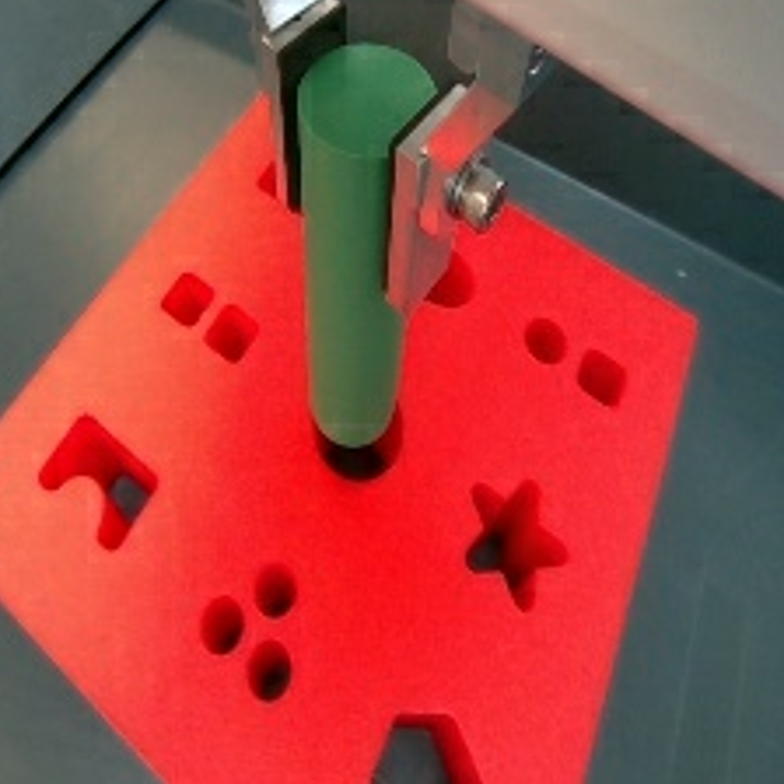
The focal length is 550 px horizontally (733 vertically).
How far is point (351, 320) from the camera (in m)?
0.149
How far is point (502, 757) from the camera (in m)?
0.172
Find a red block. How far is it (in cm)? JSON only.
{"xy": [159, 509], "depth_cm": 20.2}
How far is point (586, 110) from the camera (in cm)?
31.4
